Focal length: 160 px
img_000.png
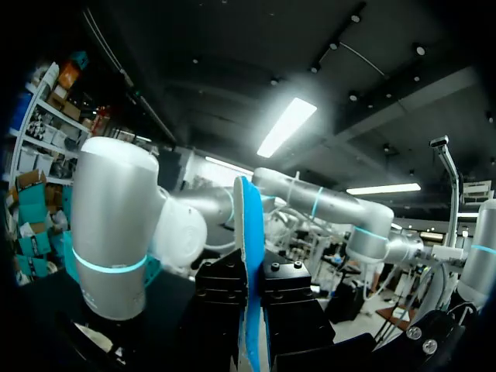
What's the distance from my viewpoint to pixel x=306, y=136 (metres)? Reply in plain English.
About 2.99 m from the camera.

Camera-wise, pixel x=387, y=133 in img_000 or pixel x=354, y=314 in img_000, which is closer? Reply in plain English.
Pixel x=354, y=314 in img_000 is closest.

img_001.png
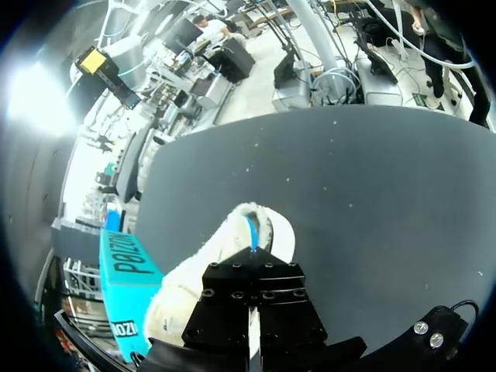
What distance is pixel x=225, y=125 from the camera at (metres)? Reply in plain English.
About 0.33 m from the camera.

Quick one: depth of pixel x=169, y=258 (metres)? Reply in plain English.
Close to 0.32 m.

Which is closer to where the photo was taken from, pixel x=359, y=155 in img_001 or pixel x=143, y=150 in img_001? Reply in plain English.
Pixel x=359, y=155 in img_001 is in front.

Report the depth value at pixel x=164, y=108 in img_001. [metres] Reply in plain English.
2.76 m from the camera.

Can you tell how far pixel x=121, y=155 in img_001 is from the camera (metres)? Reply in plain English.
Around 2.56 m.

